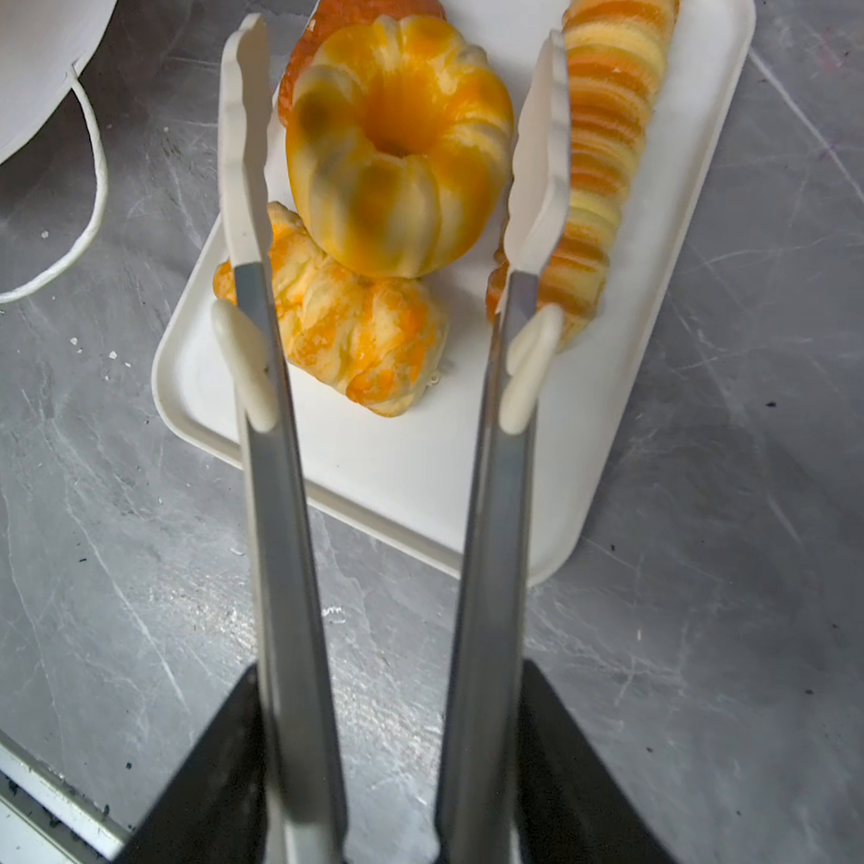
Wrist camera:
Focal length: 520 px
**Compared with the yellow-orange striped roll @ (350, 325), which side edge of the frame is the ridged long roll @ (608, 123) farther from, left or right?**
left

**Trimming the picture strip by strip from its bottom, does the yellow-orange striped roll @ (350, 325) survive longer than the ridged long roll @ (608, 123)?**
no

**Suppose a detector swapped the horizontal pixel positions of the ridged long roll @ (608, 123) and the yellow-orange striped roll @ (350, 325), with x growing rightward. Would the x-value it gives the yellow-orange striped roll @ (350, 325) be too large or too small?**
too large

